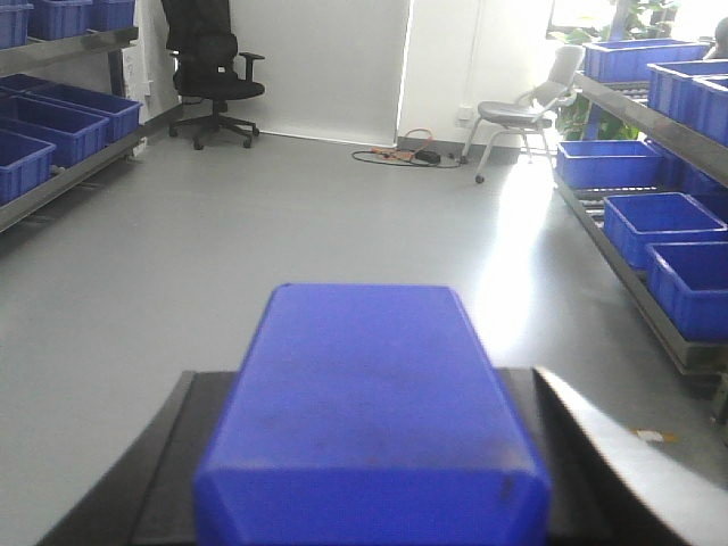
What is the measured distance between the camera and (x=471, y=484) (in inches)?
2.59

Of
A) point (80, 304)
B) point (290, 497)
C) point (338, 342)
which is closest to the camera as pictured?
point (290, 497)

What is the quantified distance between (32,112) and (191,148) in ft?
3.433

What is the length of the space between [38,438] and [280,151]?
99.25 inches

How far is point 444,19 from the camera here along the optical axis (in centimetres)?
348.9

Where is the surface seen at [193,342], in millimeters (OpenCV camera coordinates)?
(-517, 279, 1737)

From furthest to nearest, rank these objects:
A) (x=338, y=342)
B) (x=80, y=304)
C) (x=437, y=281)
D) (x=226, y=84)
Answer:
(x=226, y=84), (x=437, y=281), (x=80, y=304), (x=338, y=342)

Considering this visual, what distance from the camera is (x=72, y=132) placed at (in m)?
2.614

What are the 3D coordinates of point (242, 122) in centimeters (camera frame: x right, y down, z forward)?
(-78.7, -85.6, 373.1)

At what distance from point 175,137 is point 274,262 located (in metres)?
1.917

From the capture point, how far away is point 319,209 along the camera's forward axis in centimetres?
278.0

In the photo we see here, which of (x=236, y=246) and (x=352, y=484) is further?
(x=236, y=246)

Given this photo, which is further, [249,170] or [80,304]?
[249,170]

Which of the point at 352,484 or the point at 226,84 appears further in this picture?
the point at 226,84

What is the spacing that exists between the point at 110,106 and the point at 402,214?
1.570m

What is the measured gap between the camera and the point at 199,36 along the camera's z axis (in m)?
3.445

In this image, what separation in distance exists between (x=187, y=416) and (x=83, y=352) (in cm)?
178.3

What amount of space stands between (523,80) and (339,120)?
1205mm

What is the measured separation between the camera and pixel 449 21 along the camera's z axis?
3487 mm

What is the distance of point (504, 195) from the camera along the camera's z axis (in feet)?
10.362

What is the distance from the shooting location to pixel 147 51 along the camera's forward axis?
3.345 metres

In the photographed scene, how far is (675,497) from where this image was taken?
0.223 ft

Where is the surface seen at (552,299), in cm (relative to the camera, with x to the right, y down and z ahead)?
(71.2, 17.9, 212.5)
